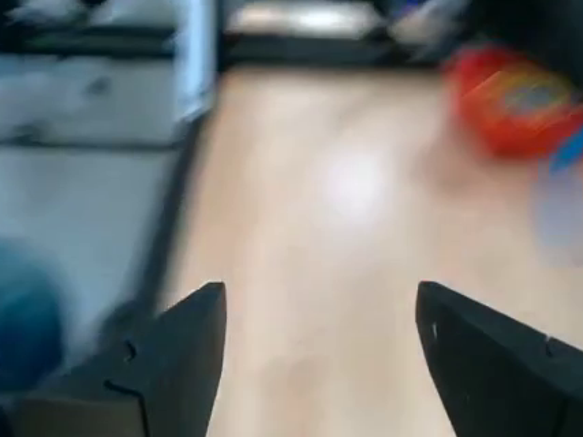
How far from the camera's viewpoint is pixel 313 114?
0.467 m

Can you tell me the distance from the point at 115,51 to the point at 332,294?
400mm

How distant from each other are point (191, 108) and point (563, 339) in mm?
374

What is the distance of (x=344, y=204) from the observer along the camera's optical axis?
1.221ft

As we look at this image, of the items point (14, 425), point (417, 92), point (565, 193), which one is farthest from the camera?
point (417, 92)

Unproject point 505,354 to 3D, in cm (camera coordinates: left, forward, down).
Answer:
(-3.4, 7.1, 2.2)

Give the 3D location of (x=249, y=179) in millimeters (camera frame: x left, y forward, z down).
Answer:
(37, 389, -34)

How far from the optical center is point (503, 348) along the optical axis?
7.2 cm

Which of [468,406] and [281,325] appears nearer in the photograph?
[468,406]

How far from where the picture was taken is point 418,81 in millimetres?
525

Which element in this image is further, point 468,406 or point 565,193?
point 565,193

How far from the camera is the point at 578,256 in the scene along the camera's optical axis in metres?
0.343

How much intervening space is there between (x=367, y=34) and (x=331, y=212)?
29.6 cm

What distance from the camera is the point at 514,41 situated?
171 millimetres

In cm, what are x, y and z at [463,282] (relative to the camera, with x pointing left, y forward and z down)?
(-12.4, 32.1, 4.6)

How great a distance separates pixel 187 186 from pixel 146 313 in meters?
0.128

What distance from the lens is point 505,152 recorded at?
0.411 metres

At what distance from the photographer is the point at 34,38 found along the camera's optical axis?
51.7cm

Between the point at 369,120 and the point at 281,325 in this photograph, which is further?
the point at 369,120

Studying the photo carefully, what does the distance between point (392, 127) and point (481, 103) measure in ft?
0.286

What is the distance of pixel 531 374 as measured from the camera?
6.5 cm

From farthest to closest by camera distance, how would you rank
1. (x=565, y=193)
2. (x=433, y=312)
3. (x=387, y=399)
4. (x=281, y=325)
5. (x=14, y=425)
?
(x=565, y=193), (x=281, y=325), (x=387, y=399), (x=433, y=312), (x=14, y=425)

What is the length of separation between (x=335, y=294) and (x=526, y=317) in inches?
5.14
